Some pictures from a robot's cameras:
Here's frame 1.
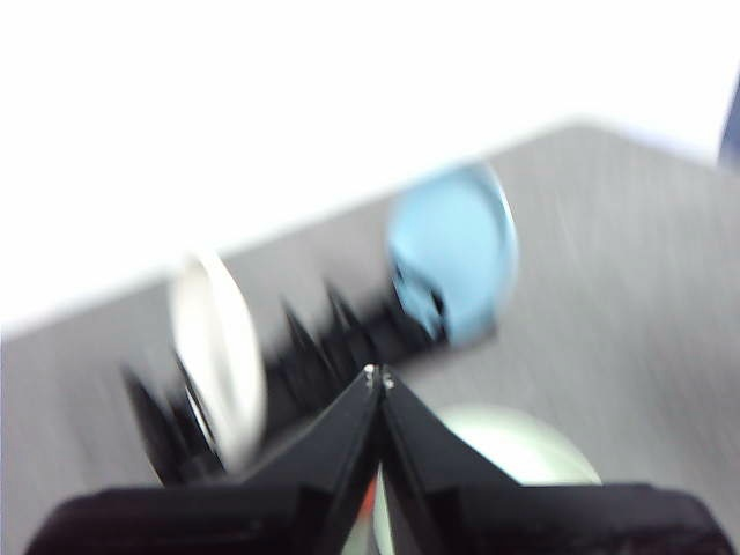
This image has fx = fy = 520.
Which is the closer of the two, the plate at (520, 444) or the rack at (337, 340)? plate
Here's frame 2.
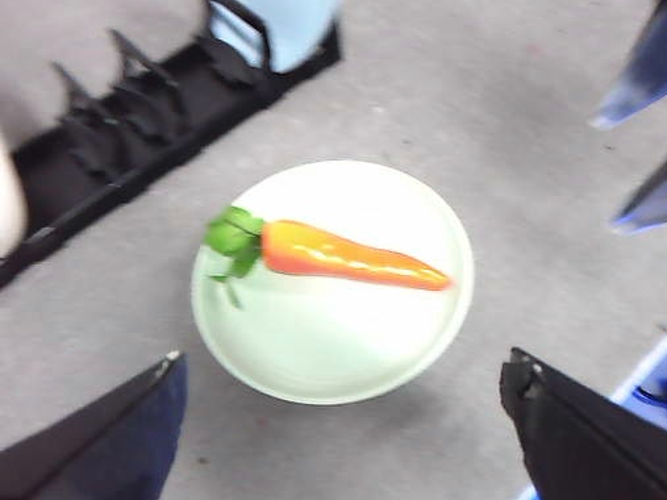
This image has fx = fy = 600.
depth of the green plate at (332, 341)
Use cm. 43.0
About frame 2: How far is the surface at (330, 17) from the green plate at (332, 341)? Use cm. 26.4
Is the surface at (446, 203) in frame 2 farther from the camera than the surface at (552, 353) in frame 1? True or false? false
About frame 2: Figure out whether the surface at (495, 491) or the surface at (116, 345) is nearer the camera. surface at (495, 491)
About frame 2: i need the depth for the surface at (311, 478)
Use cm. 38.4
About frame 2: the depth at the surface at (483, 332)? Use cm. 42.3
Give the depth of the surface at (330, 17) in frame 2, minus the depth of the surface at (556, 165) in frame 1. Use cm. -56.1
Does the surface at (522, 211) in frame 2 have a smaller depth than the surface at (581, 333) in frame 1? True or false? true
